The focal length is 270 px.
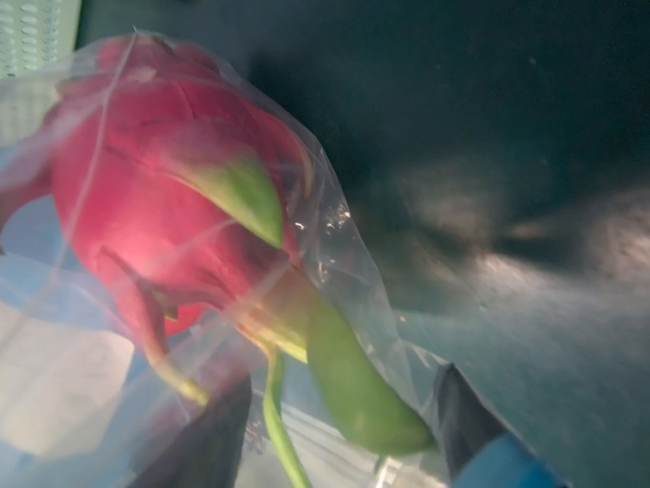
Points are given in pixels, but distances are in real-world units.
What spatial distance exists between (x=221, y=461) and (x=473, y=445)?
0.061m

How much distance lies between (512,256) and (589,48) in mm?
67

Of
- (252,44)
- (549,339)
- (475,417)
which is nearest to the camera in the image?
(475,417)

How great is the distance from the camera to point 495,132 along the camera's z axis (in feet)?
0.318

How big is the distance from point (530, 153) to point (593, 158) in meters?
0.017

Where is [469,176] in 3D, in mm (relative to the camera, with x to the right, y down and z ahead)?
(58, -25, 108)

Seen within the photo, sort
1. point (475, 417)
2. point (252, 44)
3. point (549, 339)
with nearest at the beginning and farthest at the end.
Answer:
point (475, 417) < point (549, 339) < point (252, 44)

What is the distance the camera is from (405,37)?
0.334 ft

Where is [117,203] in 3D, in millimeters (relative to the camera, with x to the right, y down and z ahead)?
(-55, -10, 73)

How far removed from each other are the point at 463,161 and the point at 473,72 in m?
0.029

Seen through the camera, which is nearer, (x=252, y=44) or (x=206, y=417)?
(x=206, y=417)

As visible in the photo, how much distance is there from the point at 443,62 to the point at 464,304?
9.9 centimetres

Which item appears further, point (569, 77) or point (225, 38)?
point (225, 38)

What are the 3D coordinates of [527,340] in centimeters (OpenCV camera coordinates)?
(9.0, 4.0, 12.1)

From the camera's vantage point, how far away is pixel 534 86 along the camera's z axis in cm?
8.5

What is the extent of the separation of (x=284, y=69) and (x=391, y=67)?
0.195 feet

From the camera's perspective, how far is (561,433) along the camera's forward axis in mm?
129

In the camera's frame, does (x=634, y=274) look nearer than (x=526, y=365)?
Yes

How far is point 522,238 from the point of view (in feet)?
0.346

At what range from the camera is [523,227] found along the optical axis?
4.07 inches

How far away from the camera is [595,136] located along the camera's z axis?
0.268 ft

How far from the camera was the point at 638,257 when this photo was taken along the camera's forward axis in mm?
87

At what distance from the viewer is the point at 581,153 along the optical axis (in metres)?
0.085
